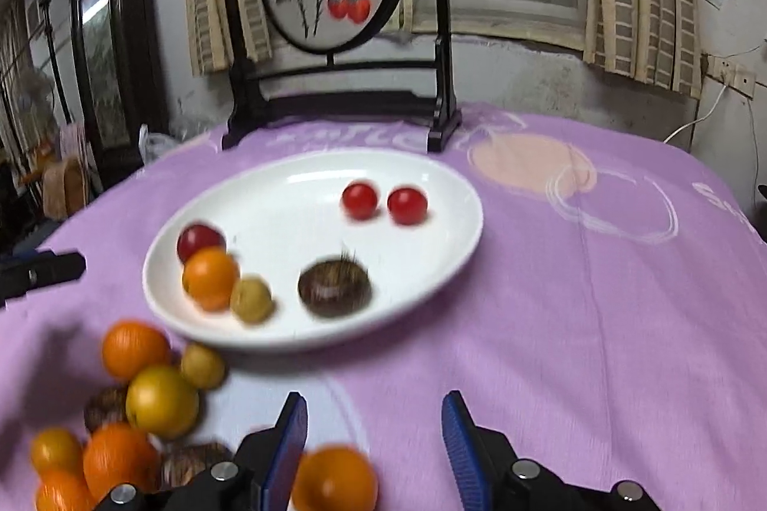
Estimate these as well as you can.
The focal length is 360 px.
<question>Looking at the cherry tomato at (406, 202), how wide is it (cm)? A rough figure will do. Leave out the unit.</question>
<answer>3</answer>
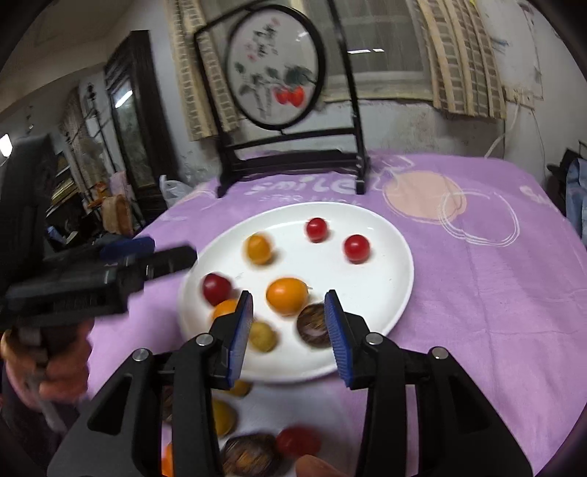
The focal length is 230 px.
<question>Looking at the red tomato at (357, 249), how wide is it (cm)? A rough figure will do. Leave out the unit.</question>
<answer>3</answer>
